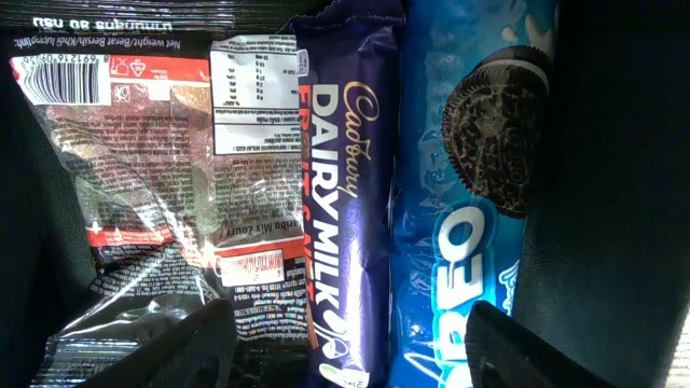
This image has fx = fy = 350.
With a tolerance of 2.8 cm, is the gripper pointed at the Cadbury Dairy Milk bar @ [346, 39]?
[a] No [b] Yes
[a]

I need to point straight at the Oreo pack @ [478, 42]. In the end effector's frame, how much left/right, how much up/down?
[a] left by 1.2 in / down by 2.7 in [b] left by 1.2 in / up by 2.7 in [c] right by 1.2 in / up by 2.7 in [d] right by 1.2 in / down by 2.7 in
[c]

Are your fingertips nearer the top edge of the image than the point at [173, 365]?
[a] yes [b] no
[a]

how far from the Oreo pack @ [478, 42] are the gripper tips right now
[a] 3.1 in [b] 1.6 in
[a]

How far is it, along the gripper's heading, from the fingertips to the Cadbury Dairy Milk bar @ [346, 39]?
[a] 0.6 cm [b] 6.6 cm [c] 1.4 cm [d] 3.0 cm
[d]

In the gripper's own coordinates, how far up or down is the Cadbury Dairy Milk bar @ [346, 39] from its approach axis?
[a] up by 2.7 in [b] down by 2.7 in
[a]

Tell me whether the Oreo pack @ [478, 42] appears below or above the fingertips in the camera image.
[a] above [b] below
[a]

